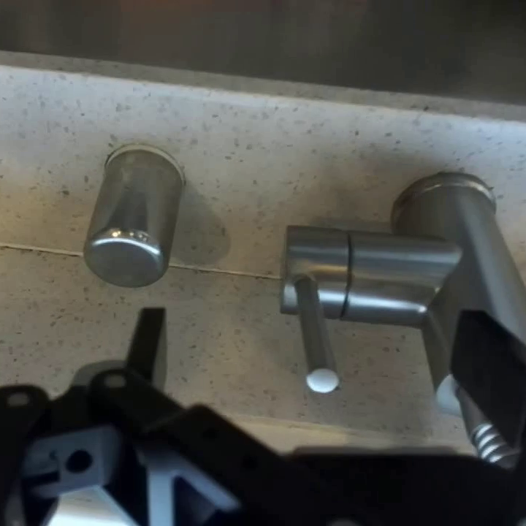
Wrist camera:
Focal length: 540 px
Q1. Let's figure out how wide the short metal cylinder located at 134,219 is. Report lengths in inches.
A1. 1.6 inches.

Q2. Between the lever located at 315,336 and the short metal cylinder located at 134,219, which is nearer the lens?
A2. The lever.

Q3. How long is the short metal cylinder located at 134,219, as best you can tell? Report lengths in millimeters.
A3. 77 millimeters.

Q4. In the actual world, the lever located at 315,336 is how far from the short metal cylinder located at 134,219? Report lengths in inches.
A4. 4.3 inches.

